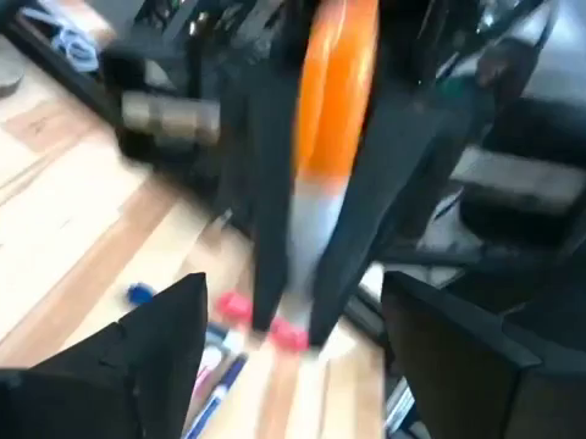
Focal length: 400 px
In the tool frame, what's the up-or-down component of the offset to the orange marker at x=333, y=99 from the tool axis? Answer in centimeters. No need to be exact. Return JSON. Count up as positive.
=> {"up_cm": 5}
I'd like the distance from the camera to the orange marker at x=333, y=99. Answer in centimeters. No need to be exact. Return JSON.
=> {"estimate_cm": 9}
